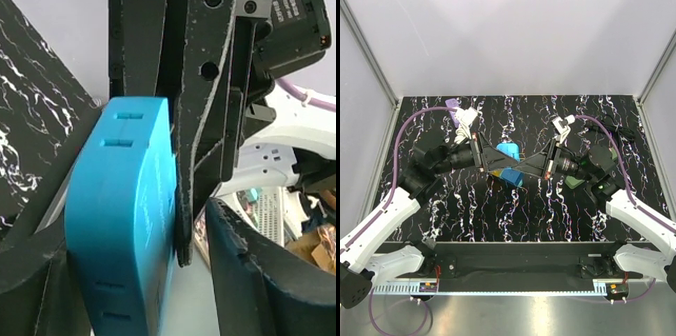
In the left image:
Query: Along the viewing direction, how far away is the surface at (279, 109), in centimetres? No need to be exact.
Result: 38cm.
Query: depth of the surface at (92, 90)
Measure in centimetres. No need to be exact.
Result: 82cm.
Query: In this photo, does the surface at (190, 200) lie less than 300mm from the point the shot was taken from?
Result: Yes.
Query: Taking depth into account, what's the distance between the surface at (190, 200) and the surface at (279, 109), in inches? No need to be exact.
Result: 10in.
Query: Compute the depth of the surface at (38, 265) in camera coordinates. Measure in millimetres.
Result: 80mm.
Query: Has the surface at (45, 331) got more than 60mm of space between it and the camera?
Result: Yes.
